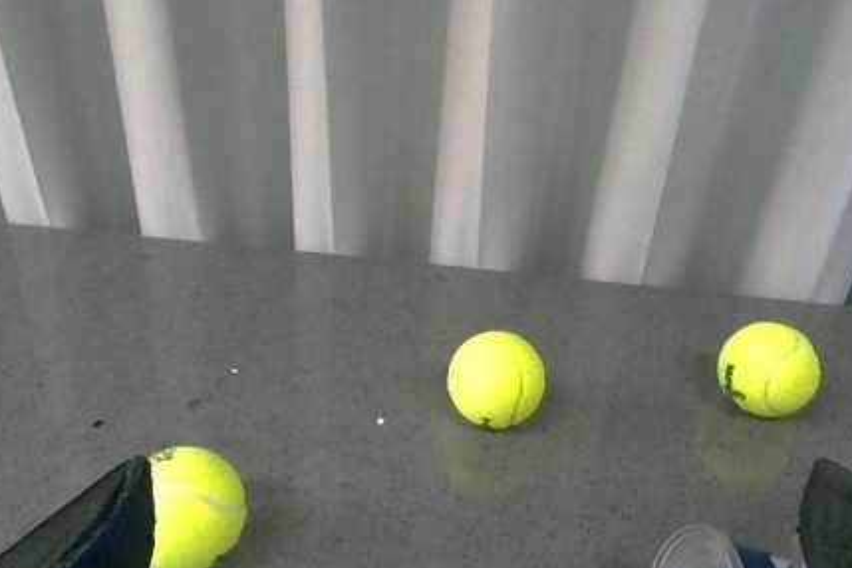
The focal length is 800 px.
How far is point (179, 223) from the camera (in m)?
0.79
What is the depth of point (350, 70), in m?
0.67
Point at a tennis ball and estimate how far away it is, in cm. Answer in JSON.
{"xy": [767, 362], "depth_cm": 55.5}
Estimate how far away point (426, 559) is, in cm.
45.1
